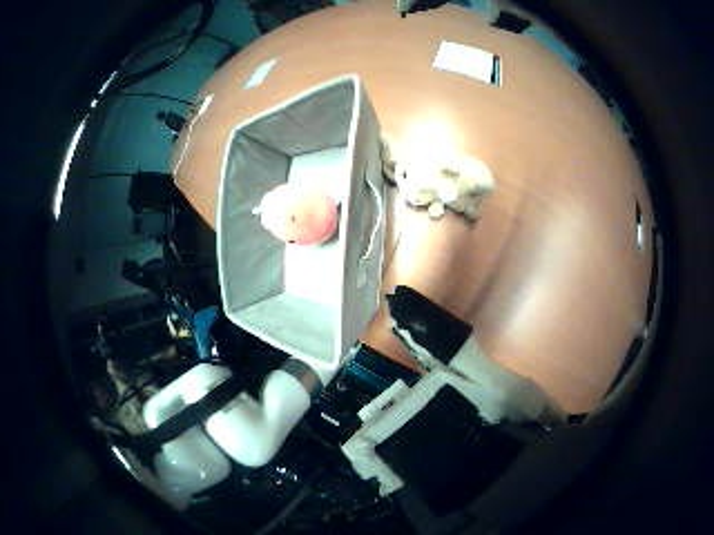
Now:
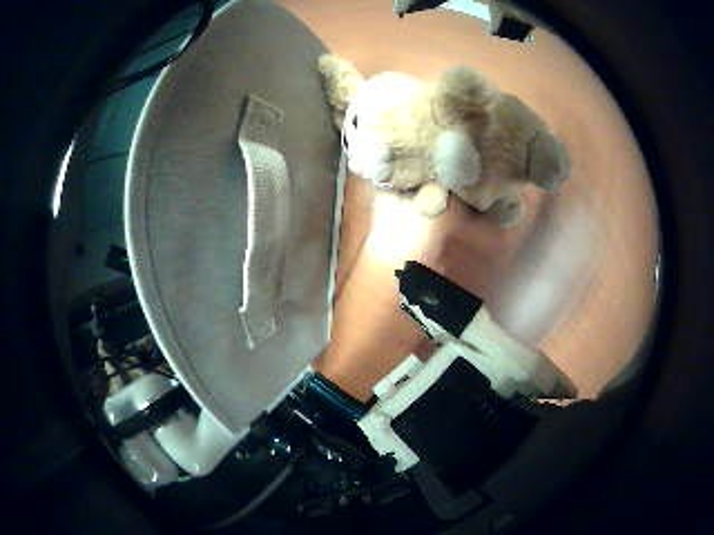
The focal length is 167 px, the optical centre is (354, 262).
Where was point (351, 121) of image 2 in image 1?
[400, 174]
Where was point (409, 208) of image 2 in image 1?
[423, 215]
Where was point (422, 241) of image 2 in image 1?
[432, 233]
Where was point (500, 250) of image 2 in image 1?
[474, 232]
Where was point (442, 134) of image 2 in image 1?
[440, 182]
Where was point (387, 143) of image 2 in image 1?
[418, 187]
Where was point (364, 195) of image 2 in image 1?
[398, 210]
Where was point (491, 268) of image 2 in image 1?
[471, 243]
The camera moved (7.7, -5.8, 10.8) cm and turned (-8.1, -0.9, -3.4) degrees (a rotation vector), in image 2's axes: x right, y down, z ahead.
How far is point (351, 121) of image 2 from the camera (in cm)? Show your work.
Match in image 1: (400, 174)
Lens distortion: too large to triangulate
Estimated depth ≈ 8.8 cm
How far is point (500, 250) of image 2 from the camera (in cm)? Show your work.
Match in image 1: (474, 232)
Lens distortion: too large to triangulate
Estimated depth ≈ 11.4 cm
